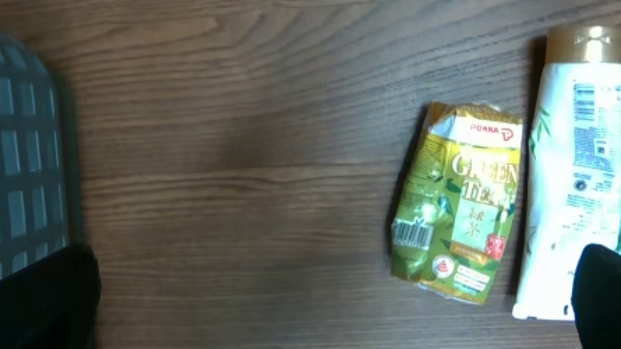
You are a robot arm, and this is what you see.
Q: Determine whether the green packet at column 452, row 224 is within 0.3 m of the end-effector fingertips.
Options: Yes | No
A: Yes
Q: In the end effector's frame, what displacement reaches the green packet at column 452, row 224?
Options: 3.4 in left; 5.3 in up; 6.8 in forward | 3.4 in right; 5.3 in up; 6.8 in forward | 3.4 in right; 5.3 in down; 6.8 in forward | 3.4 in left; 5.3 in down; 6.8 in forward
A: 3.4 in right; 5.3 in down; 6.8 in forward
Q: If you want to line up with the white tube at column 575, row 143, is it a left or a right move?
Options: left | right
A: right
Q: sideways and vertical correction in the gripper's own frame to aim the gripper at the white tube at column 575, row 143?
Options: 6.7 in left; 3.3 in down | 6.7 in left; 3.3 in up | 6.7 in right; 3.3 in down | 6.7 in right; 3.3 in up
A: 6.7 in right; 3.3 in down
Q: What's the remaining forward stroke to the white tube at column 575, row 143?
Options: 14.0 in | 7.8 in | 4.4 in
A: 7.8 in
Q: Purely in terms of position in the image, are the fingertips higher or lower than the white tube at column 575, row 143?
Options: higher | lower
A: lower
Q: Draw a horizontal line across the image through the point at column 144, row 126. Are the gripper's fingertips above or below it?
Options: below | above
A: below
